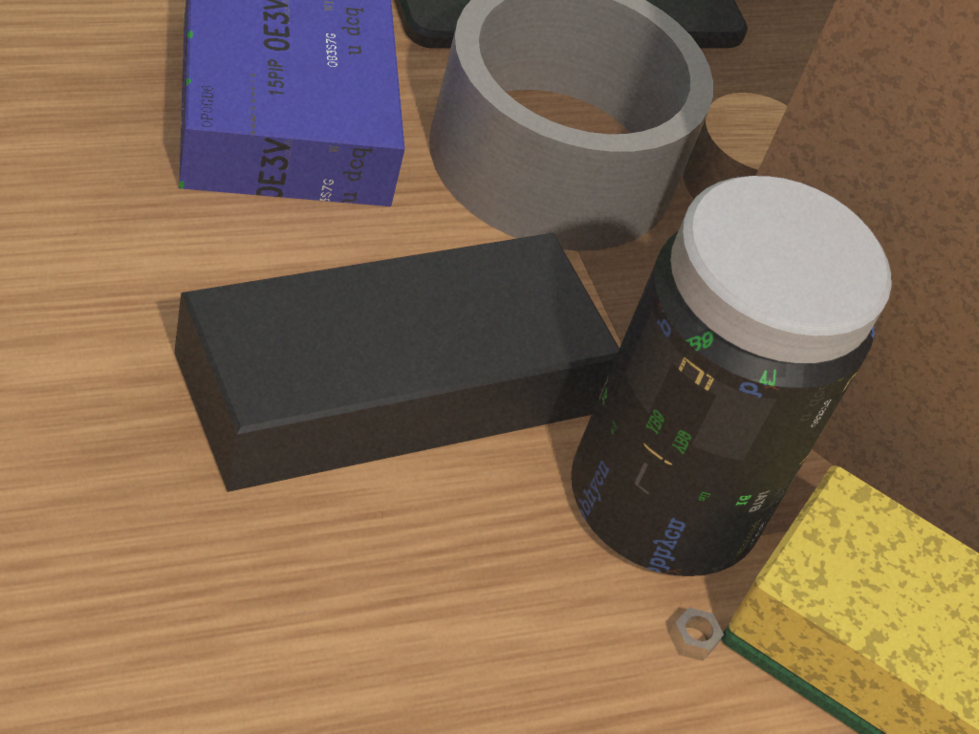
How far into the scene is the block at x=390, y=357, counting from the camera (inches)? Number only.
19.9
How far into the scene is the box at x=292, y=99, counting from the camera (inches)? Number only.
22.5
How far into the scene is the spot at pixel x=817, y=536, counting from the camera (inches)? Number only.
19.4
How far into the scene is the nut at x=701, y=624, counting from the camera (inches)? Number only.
19.8
